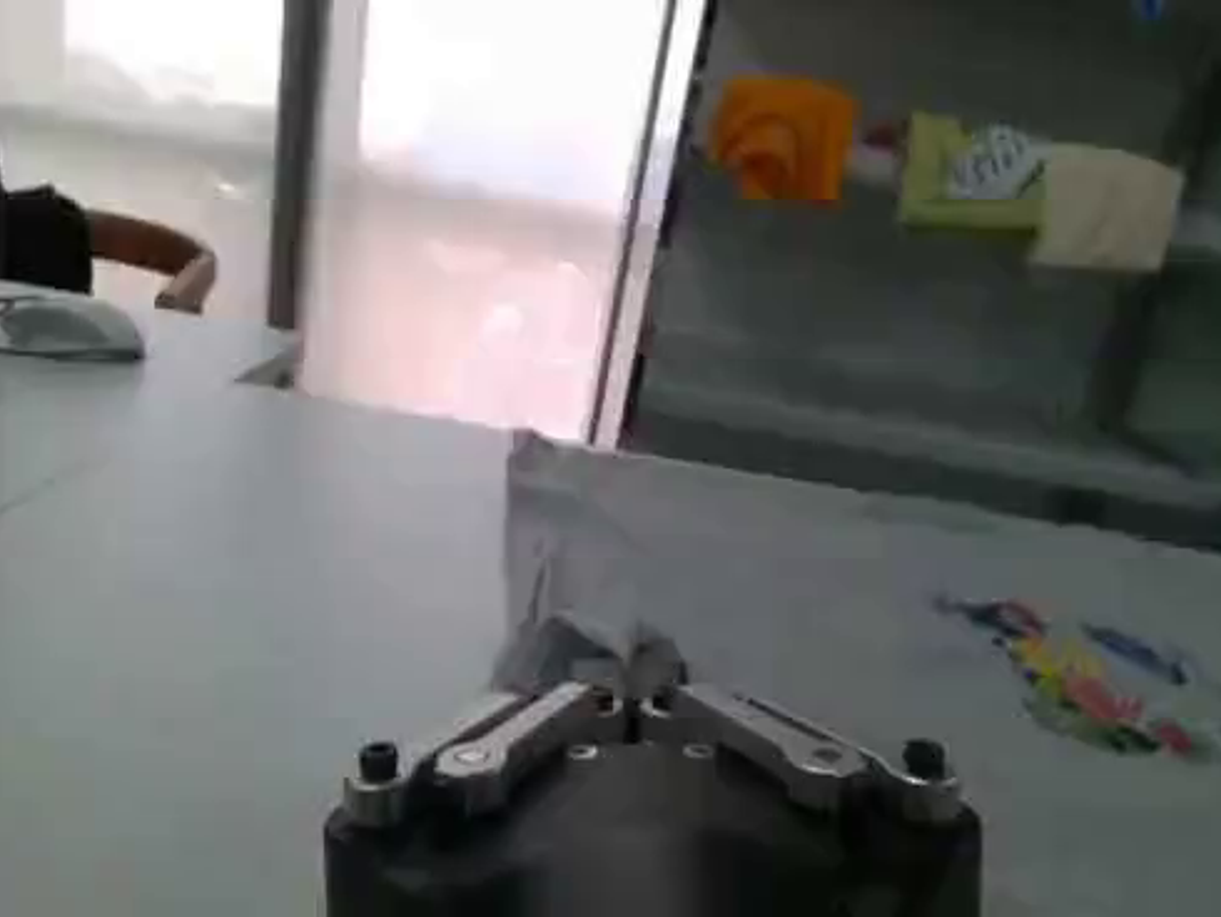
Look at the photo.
Q: Is the cloth seen at (786, 118)'s width under 8 centimeters?
A: no
Q: I'd like the distance from the camera to the cloth seen at (786, 118).
A: approx. 104.5 centimeters
